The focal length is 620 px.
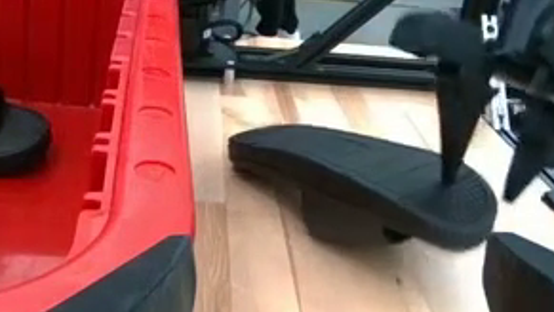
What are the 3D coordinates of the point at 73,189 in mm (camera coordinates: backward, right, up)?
(-465, -153, -25)

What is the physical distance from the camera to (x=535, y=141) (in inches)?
17.24

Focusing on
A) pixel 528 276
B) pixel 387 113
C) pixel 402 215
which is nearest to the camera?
pixel 528 276

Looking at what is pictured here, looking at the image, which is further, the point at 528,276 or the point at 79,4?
the point at 79,4

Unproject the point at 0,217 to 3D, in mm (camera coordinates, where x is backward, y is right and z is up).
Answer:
(-425, -190, -43)

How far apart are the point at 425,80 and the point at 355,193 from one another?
41.6cm

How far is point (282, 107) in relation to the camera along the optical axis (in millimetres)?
689

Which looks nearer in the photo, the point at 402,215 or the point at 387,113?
the point at 402,215

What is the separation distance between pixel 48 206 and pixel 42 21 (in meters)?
0.168

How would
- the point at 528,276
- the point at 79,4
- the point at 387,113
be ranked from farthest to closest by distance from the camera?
the point at 387,113
the point at 79,4
the point at 528,276

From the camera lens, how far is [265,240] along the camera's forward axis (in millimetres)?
464

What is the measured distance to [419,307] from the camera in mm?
419

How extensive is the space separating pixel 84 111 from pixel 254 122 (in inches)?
6.83

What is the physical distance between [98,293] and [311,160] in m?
0.380

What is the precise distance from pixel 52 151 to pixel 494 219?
34.3cm

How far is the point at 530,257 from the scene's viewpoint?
9.2cm

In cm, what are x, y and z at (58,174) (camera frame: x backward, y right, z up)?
(-47.8, -16.9, -1.4)

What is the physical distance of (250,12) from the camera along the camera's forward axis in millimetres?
775

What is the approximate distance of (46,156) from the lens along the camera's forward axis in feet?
1.623

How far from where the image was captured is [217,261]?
43.6cm

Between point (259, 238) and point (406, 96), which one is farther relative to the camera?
point (406, 96)

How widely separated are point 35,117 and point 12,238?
13.4 centimetres

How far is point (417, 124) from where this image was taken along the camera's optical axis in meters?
0.699
